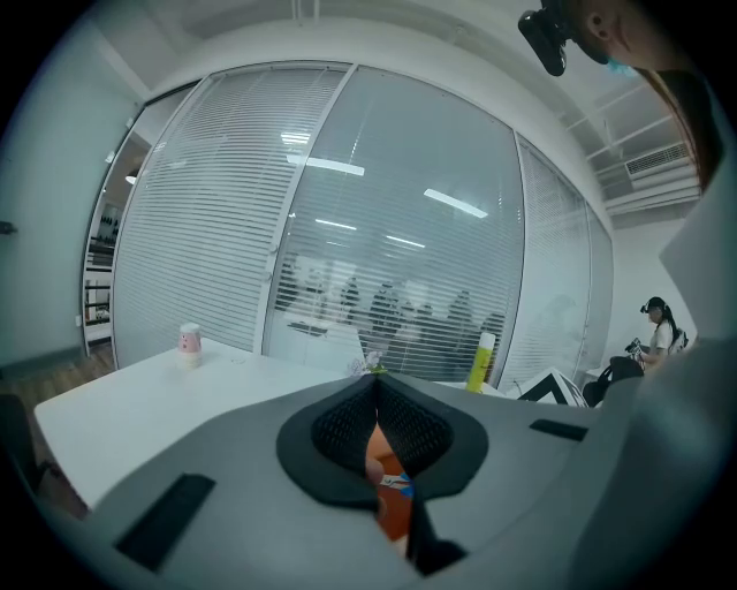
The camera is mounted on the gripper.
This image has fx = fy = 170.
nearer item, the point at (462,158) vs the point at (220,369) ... point at (220,369)
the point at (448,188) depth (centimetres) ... 64.6
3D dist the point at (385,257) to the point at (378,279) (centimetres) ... 8.3
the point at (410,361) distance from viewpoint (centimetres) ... 64.2
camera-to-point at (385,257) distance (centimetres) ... 61.4
